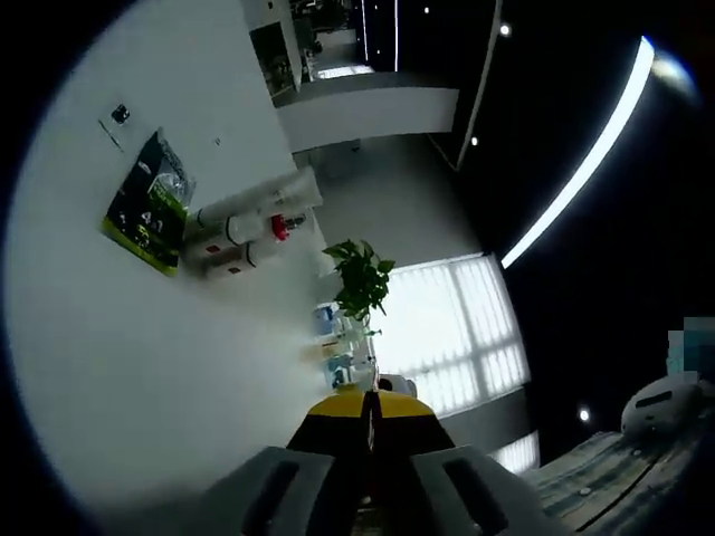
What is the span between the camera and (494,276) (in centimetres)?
259.9

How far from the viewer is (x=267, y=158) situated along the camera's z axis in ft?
2.024

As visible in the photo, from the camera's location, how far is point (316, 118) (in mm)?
2086

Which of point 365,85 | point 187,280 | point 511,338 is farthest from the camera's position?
point 511,338

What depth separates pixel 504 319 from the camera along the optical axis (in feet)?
7.937

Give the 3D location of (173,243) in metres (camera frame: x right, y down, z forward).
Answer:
(-0.224, -0.045, 0.201)

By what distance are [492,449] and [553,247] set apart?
91.45 inches

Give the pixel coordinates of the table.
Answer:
(134, 357)

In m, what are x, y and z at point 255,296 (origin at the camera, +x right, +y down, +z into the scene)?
(-0.223, 0.026, 0.430)

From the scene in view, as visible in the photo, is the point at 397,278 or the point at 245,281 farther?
the point at 397,278

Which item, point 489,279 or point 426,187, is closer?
point 489,279

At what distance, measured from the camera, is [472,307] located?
248.1 cm

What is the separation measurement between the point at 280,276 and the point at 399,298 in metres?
2.019

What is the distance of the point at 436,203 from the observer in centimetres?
289.2

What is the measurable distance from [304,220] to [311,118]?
8.286 ft

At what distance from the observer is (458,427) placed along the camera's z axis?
6.684ft

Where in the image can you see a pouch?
(148, 203)

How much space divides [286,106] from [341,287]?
7.021 feet

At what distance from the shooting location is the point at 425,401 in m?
2.160
